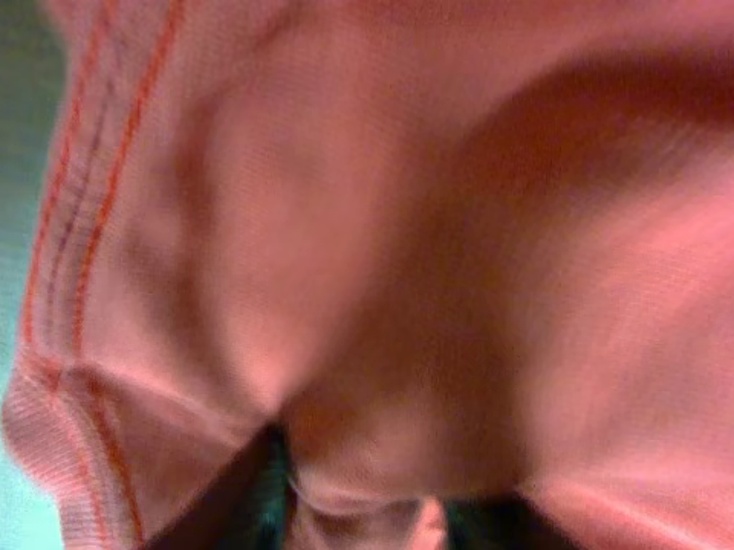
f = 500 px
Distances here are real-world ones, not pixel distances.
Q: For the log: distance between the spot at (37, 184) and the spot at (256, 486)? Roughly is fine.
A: 0.06 metres.
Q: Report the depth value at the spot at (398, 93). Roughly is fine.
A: 0.08 metres.
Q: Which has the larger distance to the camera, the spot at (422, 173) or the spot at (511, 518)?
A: The spot at (422, 173).
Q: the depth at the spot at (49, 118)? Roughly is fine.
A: 0.08 metres.
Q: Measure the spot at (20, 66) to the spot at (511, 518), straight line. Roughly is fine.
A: 0.09 metres.
